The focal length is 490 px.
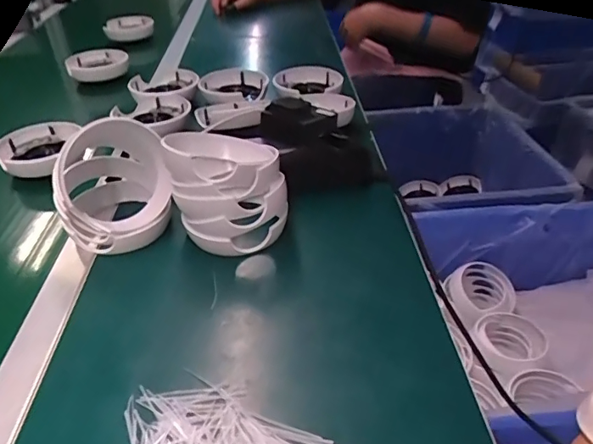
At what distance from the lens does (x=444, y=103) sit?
130.4cm

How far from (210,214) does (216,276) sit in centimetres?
6.3

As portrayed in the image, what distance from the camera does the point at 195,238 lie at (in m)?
0.52

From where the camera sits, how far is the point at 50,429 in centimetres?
36.8

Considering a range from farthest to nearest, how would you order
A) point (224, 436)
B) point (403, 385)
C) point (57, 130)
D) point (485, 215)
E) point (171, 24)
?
point (171, 24) > point (485, 215) > point (57, 130) > point (403, 385) > point (224, 436)

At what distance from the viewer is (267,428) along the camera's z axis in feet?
1.17

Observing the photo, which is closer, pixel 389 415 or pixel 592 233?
pixel 389 415

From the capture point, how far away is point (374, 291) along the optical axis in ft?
1.55

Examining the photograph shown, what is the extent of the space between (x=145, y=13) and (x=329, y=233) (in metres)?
0.94

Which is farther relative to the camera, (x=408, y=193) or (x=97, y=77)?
(x=408, y=193)

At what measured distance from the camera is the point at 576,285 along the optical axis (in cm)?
95.7

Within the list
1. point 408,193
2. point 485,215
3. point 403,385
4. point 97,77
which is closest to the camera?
point 403,385

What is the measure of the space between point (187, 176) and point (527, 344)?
658mm

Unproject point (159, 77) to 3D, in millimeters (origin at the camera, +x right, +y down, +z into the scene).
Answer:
(-261, -274, 921)

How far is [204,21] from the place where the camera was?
4.608 feet

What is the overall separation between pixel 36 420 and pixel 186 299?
0.15 meters

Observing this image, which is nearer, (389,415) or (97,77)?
(389,415)

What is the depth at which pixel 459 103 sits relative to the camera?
1.31 m

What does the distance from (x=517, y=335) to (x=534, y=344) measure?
0.094 feet

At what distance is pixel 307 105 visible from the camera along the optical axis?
2.077 ft

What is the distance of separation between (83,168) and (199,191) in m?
0.21

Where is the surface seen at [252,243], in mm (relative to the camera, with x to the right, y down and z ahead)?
(-50, 24, 547)

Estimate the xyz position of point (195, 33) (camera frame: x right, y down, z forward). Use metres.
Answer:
(-0.302, -0.564, 1.451)
